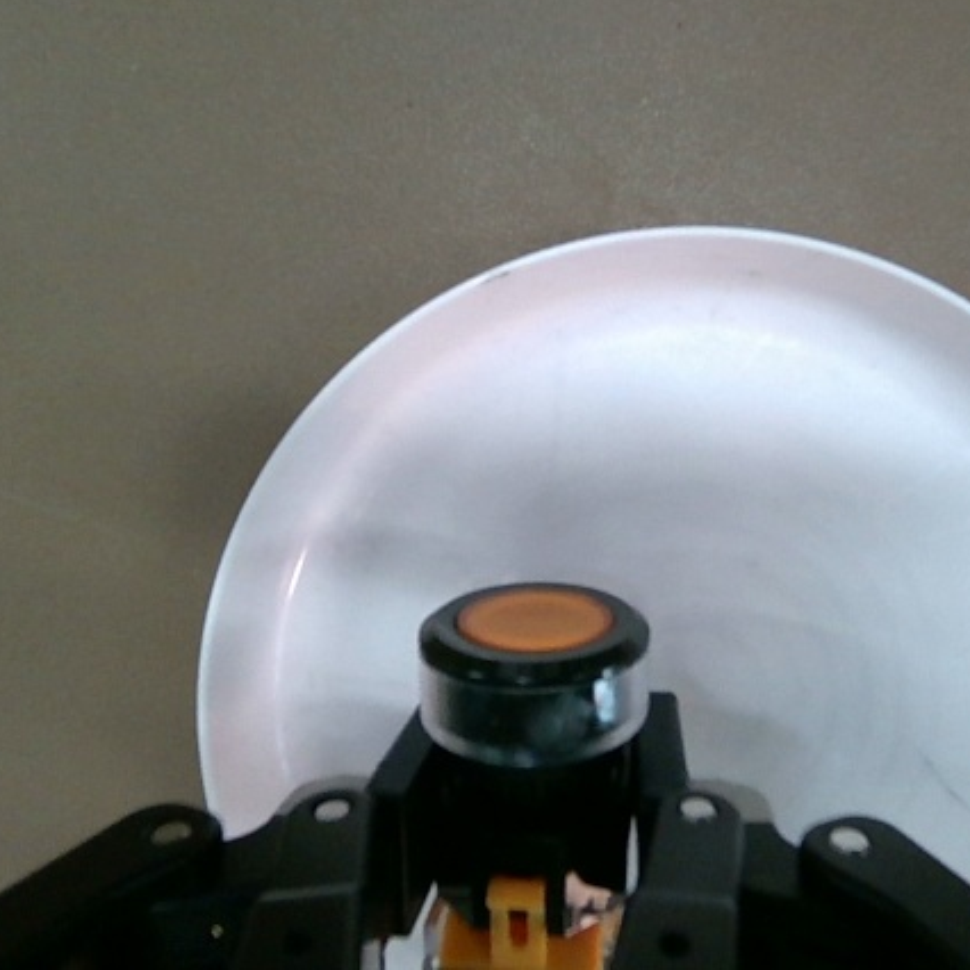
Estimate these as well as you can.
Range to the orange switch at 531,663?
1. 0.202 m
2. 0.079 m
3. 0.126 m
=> 3
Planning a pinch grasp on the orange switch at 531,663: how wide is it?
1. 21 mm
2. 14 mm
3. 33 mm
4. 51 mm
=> 3
